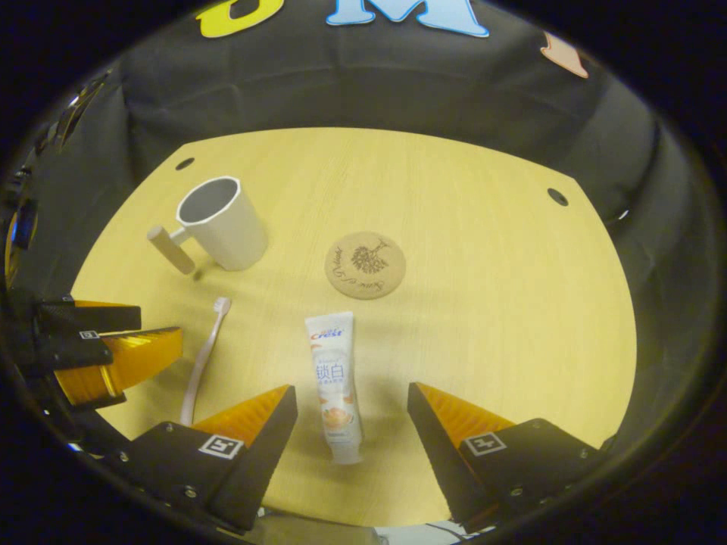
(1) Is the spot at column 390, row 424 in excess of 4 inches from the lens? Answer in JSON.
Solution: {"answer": true}
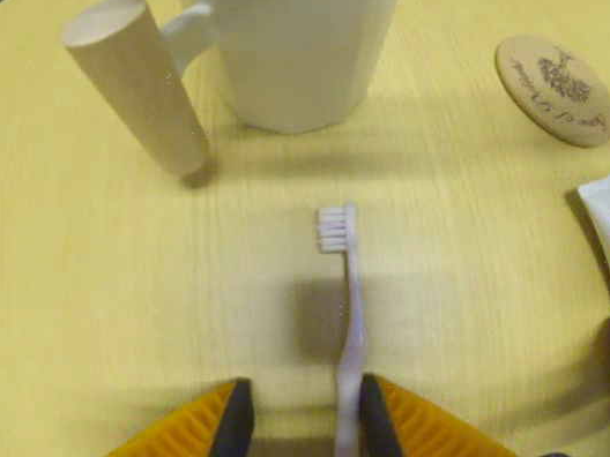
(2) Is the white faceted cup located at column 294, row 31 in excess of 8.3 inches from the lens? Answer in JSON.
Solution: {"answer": false}
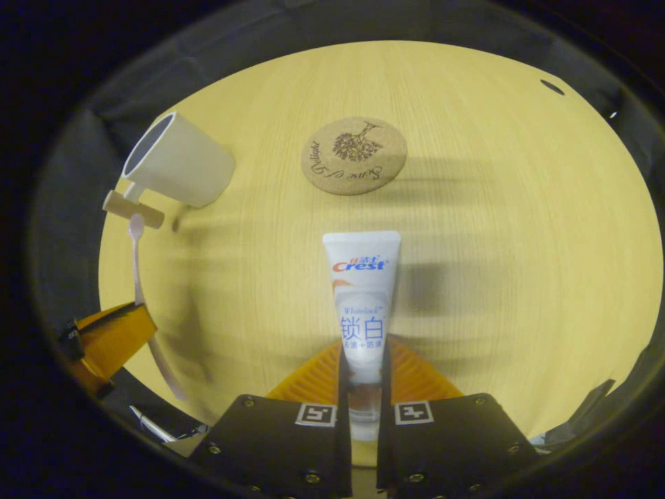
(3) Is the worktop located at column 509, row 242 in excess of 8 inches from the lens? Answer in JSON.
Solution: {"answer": false}
